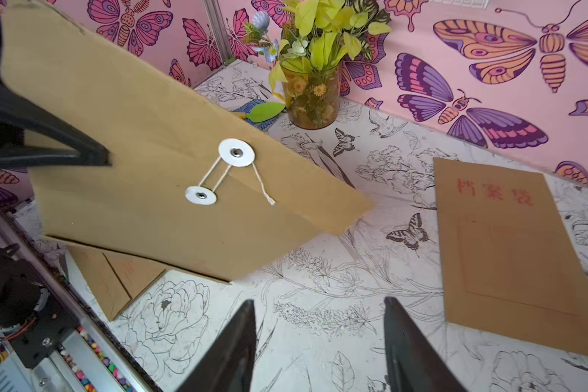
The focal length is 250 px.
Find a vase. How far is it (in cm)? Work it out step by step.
Location: (311, 91)
Opposite edges: (311, 72), (314, 129)
Apparent size = √((314 − 311)² + (129 − 72)²) = 57 px
Real size ≈ 13.9 cm
Distance = focal length × real size ÷ apparent size = 250 × 13.9 ÷ 57 = 61.0 cm
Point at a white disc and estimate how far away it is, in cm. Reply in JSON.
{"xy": [237, 153], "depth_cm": 17.9}
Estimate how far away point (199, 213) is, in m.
0.230
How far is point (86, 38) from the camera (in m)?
0.125
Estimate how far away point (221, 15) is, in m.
0.854
